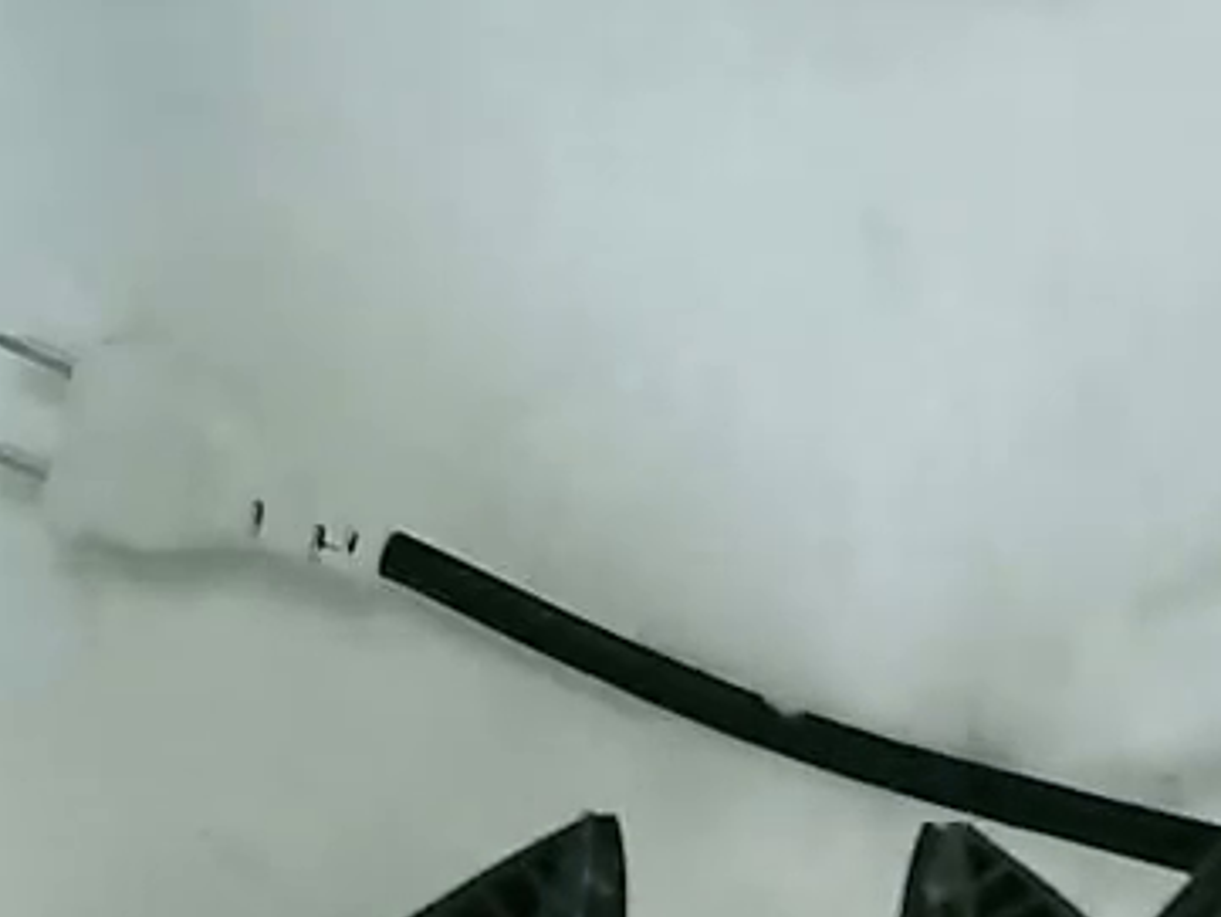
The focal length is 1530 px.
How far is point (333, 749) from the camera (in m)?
0.194
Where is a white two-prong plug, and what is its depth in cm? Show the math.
Pixel: (150, 468)
Endpoints: (171, 548), (186, 360)
Span in the image = sqrt((186 - 171)^2 + (548 - 360)^2) = 189 px
Real span ≈ 2.4 cm
Distance = focal length * real span / span in the image = 1530 * 2.4 / 189 = 19.4 cm
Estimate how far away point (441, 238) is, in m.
0.179
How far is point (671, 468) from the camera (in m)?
0.174
